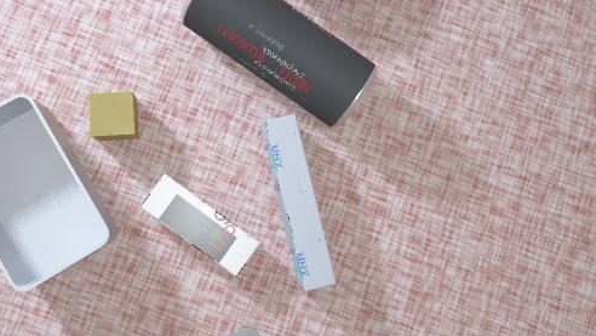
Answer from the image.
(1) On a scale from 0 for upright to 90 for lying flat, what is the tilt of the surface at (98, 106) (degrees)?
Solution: 90
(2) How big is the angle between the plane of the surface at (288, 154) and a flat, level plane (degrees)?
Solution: 0
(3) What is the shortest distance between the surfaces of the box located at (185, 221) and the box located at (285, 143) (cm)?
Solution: 2.1
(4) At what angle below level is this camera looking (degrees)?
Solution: 80
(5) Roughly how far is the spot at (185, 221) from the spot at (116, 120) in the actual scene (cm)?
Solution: 8.1
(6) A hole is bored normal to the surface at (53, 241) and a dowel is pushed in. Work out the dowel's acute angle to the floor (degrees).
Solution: 90
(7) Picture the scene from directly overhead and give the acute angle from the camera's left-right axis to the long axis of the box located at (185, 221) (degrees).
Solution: 35
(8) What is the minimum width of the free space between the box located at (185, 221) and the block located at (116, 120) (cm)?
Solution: 3.2
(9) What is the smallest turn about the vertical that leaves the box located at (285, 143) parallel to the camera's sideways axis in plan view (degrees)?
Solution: 76
